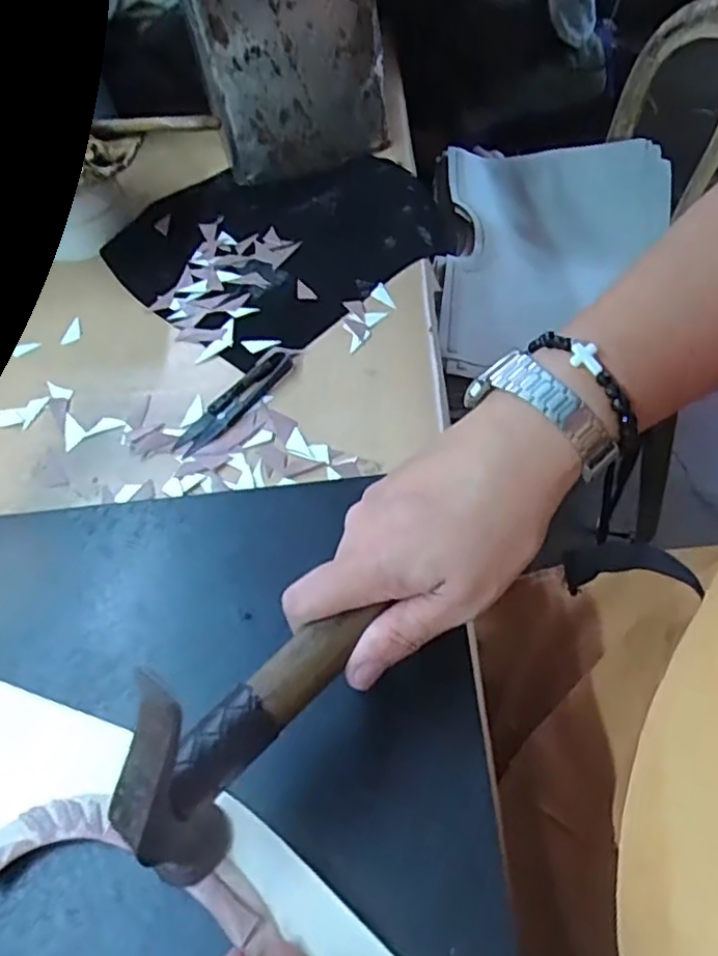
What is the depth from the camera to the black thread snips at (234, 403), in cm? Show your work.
Edges: (179, 455), (294, 352)
Real size parallel to the image plane ≈ 10.6 cm
Size in pixels = √((294 - 179)² + (455 - 352)²) = 154 px
Focal length ≈ 670 px
Distance = focal length × real size / size in pixels = 670 × 10.6 / 154 = 46.1 cm
